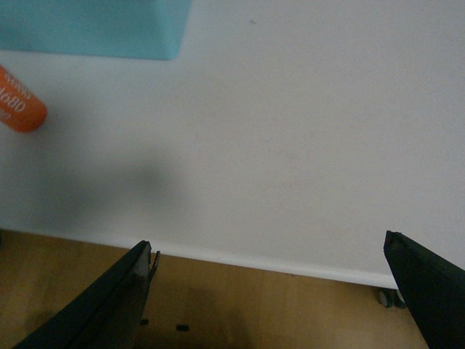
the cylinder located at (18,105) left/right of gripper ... Left
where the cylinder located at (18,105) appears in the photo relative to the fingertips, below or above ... Above
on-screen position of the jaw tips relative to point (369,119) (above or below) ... Below
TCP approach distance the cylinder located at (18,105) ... 220 mm
